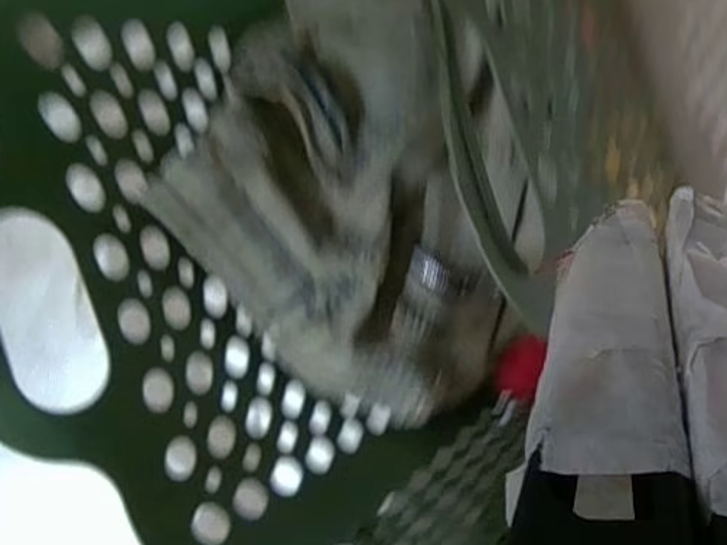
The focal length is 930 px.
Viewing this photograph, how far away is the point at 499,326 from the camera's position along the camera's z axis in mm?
623

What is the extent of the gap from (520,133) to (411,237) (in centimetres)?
13.6

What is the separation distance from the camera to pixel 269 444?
0.596m

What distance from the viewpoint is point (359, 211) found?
582 millimetres

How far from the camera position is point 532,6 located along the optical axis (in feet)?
1.560

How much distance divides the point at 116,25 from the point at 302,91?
10.8 cm

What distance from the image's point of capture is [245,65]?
617 millimetres

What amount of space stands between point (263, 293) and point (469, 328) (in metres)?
0.134

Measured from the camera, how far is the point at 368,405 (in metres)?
0.619

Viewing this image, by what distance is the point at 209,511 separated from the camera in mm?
559

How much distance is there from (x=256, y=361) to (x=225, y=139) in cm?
13.7

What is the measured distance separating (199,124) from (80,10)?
0.091 metres

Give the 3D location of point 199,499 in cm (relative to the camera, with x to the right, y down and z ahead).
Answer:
(-8.7, 12.7, 55.8)

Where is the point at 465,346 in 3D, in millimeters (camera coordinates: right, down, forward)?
(69, 49, 626)

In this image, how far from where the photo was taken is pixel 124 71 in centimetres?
58.9

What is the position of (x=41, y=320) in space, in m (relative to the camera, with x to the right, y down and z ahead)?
(-0.309, 0.047, 1.021)

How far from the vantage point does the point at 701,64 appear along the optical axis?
2.003 feet

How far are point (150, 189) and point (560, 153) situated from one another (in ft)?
0.774
